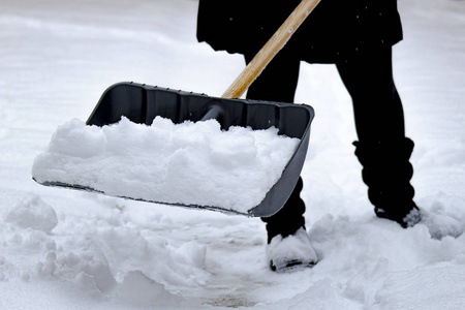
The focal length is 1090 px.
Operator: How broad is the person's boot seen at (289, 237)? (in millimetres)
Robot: ~89 millimetres.
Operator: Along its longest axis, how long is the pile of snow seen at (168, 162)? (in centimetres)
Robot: ~44.4 centimetres.
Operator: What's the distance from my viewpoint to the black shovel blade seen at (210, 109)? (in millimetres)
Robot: ~2180 millimetres.
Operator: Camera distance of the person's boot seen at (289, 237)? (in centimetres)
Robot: ~240.0 centimetres.
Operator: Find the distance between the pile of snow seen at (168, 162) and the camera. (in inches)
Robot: ~75.4 inches.
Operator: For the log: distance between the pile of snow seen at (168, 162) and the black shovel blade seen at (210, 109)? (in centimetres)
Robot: ~29.2 centimetres.
